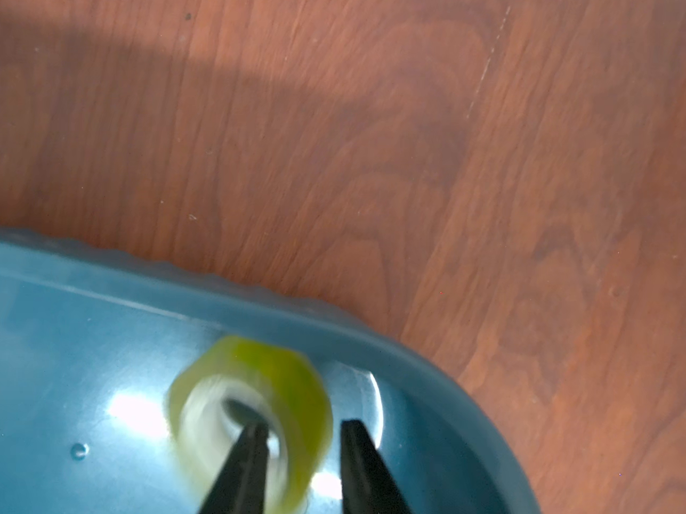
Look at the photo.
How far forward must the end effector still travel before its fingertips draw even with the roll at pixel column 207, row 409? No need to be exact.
1 cm

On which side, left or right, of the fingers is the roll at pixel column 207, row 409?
Left

